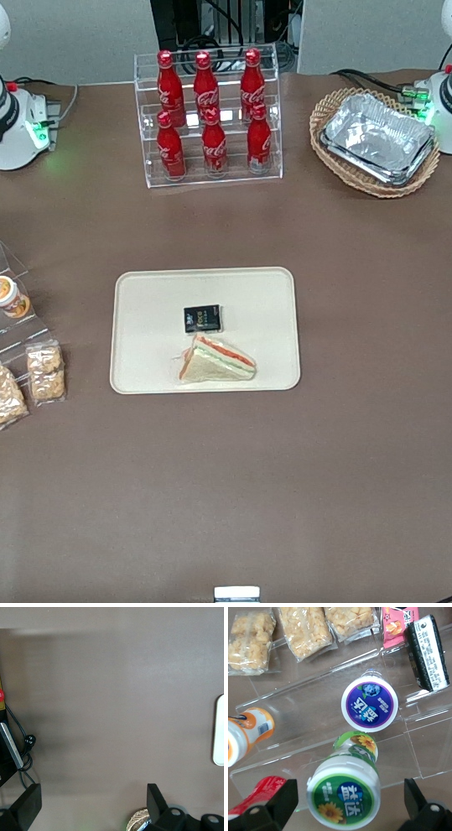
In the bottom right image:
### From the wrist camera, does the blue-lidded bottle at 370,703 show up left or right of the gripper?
Right.

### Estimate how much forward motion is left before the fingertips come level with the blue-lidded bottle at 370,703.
2.6 centimeters.

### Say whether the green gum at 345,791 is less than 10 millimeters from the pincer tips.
No.

